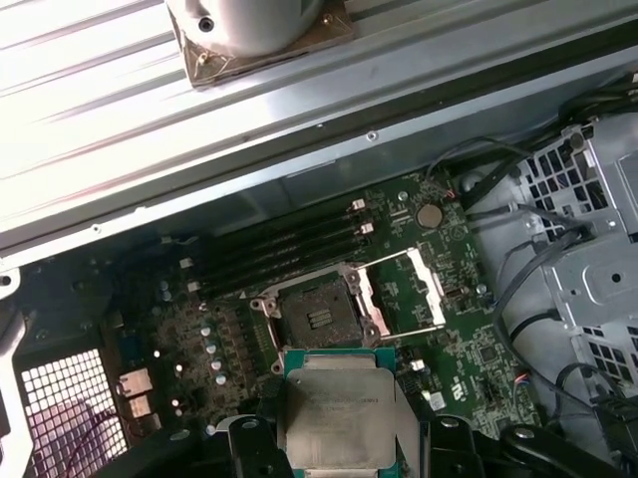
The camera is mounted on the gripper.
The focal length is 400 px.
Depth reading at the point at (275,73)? About 36.9 centimeters from the camera.
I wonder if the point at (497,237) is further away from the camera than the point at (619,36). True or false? True
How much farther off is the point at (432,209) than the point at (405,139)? The point at (432,209) is farther by 9.1 centimeters.
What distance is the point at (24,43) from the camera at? Looks like 38.0 centimeters.
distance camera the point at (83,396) Around 26.2 centimeters.
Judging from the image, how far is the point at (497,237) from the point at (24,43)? They're about 48.2 centimeters apart.
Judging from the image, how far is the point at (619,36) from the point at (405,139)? That's roughly 11.0 centimeters.
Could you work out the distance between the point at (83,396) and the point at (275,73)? I'd say 30.7 centimeters.
